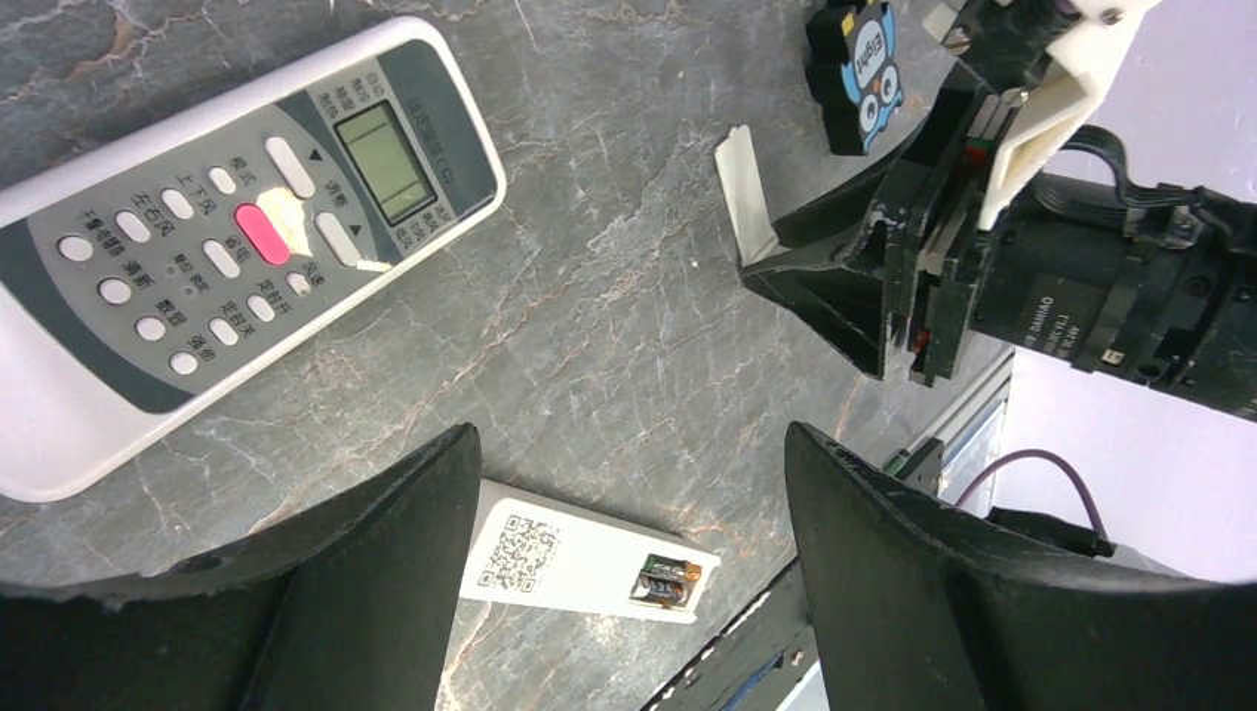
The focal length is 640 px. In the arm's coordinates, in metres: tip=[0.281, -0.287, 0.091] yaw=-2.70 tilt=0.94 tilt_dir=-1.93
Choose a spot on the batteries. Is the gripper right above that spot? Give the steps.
Batteries: pixel (658, 588)
Where the gripper would land: (453, 366)
Error right in the image ≈ 0.081 m
Error up in the image ≈ -0.118 m
Image right, in the arm's axes = (cos(yaw), sin(yaw)) = (cos(-2.70), sin(-2.70)) = (-0.904, -0.427)
Image up, in the arm's axes = (-sin(yaw), cos(yaw)) = (0.427, -0.904)
Move = error right * image right + error up * image up = 0.081 * (-0.904, -0.427) + (-0.118) * (0.427, -0.904) = (-0.124, 0.072) m
Target = tip + move = (0.281, -0.287) + (-0.124, 0.072) = (0.157, -0.215) m
Distance to move = sqrt((-0.124)^2 + 0.072^2) = 0.143 m
Lined up (within 0.02 m)? 0.143 >= 0.02, so no
